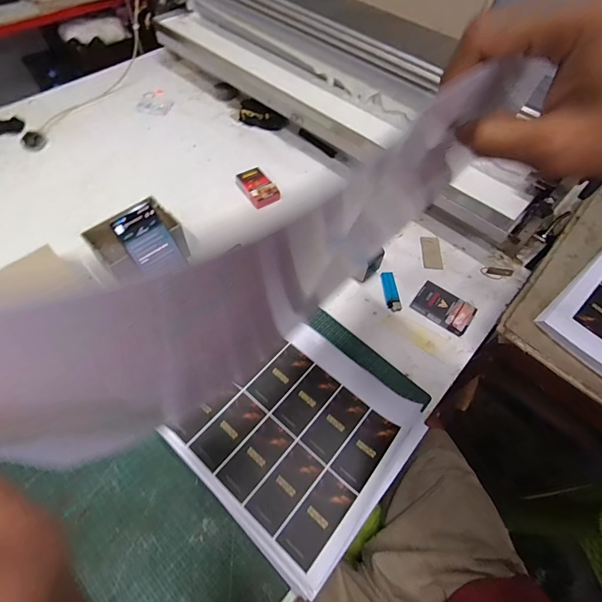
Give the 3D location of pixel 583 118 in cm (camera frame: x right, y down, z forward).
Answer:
(12.7, -8.2, 16.0)

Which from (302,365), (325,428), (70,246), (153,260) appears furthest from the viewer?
(70,246)

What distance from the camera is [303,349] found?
0.533 metres

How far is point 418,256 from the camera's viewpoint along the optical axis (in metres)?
0.720

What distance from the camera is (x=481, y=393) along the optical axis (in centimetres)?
116.8

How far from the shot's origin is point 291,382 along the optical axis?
507mm

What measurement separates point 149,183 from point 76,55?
1.304 metres

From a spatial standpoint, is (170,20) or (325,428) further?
(170,20)

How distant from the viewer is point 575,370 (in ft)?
1.652

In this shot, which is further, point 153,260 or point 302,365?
point 153,260

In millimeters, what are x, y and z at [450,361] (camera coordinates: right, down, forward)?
(252, 103, 598)

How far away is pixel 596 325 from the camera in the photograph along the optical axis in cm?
51.7

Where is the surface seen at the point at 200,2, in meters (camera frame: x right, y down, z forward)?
(-0.285, -0.841, 0.996)

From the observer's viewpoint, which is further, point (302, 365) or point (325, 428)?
point (302, 365)

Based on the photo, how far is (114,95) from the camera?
0.991 metres

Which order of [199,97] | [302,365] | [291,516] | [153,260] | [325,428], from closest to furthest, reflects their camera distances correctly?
1. [291,516]
2. [325,428]
3. [302,365]
4. [153,260]
5. [199,97]

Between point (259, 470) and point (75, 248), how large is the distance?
1.928 ft

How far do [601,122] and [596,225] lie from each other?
0.686 metres

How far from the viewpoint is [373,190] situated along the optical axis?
2.340 ft

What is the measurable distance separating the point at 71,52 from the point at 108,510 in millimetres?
1938

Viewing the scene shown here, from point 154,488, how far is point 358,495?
27.6 centimetres

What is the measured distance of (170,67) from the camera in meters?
1.093

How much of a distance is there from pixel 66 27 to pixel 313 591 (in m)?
2.254
